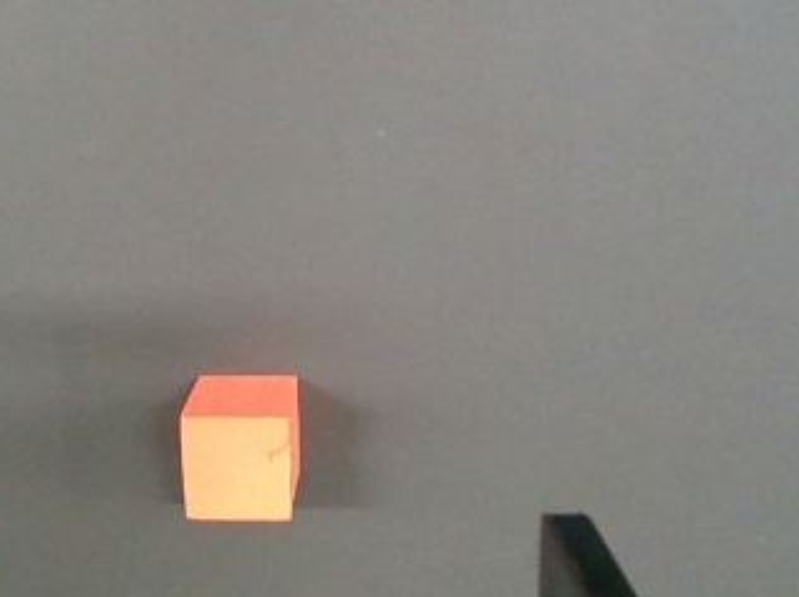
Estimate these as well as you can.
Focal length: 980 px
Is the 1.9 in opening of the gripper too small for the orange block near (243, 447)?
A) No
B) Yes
B) Yes
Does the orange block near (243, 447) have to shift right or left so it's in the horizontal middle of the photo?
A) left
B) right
B) right
